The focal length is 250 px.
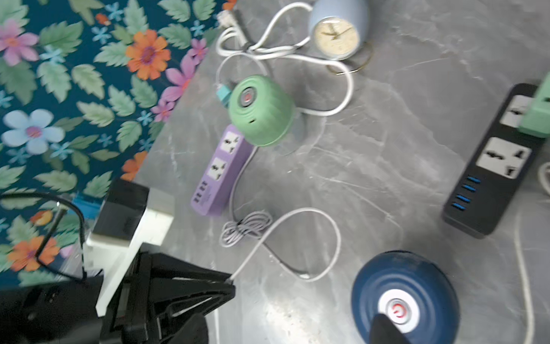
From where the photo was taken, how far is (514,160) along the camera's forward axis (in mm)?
255

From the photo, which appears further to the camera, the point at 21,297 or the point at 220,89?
the point at 220,89

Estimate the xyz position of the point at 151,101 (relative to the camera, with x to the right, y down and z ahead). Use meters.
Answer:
(-0.314, -0.166, 0.664)

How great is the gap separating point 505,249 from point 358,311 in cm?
18.1

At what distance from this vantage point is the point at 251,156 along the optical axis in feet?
1.519

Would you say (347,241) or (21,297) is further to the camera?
(347,241)

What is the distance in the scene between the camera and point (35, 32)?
1.562ft

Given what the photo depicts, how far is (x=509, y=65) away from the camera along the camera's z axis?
308mm

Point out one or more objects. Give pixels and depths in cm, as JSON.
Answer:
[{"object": "black power strip", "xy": [496, 166], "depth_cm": 26.1}]

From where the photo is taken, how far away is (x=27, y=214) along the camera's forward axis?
0.577 metres

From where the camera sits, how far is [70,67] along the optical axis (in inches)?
20.87

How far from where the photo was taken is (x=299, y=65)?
473 mm

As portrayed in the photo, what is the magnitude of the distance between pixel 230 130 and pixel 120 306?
316 millimetres

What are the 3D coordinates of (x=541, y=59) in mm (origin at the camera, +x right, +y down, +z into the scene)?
(312, -122, 294)

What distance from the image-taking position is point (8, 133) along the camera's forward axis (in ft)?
1.661

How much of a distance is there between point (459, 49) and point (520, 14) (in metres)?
0.072

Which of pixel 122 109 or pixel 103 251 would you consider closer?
pixel 103 251

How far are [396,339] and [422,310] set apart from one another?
14.3 centimetres
